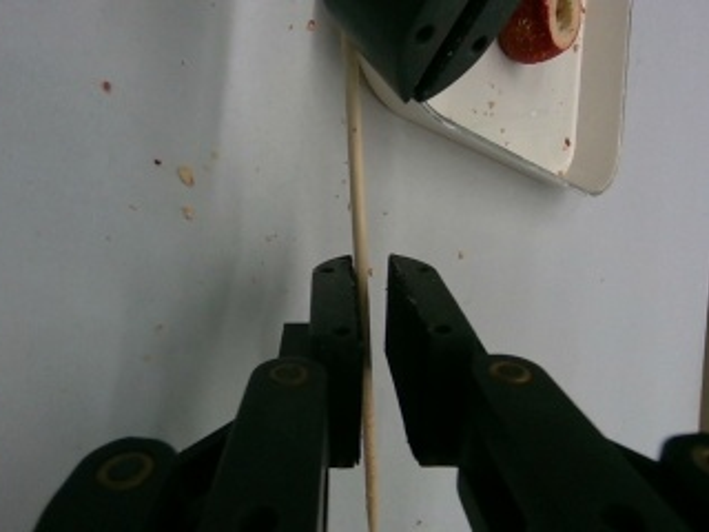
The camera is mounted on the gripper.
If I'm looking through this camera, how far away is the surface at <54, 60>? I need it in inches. 3.4 inches
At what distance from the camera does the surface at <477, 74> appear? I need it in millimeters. 172 millimeters
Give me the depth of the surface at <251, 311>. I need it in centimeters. 11.7 centimeters
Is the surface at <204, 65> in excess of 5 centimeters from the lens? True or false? true
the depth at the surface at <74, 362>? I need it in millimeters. 90 millimeters
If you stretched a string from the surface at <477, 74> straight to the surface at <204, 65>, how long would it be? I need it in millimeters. 103 millimeters
